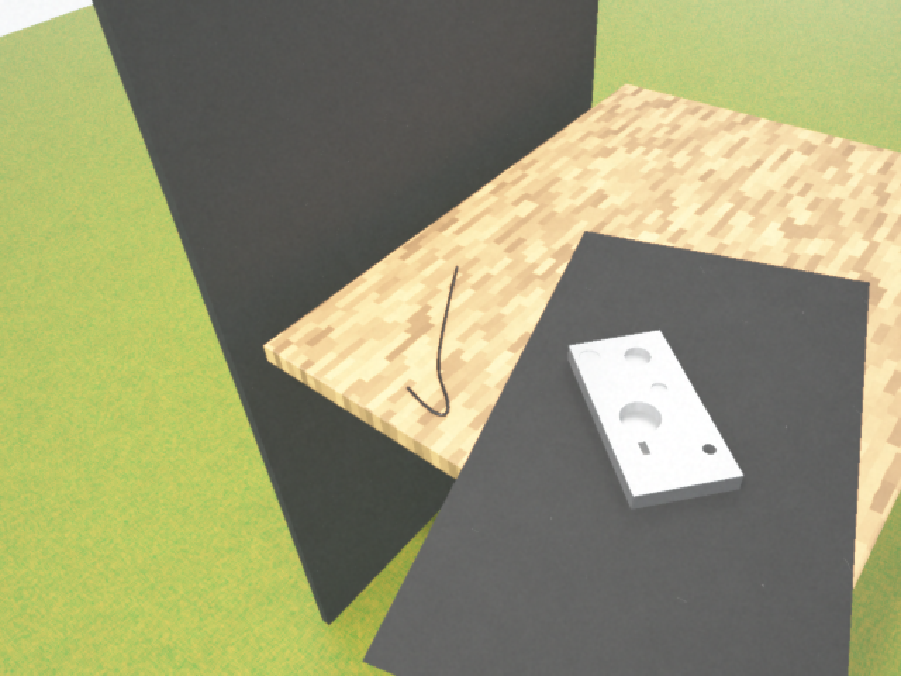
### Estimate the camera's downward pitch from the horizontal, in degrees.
42 degrees

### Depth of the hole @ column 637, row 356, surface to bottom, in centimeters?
1.1 cm

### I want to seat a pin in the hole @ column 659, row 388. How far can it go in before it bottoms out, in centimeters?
0.5 cm

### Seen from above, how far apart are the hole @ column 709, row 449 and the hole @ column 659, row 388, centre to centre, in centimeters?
9.1 cm

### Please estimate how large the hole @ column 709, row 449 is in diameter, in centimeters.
1.4 cm

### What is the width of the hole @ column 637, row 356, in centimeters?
3.0 cm

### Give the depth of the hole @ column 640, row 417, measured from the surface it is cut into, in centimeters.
1.7 cm

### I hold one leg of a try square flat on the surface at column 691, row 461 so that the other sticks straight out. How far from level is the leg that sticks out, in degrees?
90 degrees

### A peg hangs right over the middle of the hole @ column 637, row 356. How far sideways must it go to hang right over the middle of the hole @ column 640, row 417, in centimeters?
9.1 cm

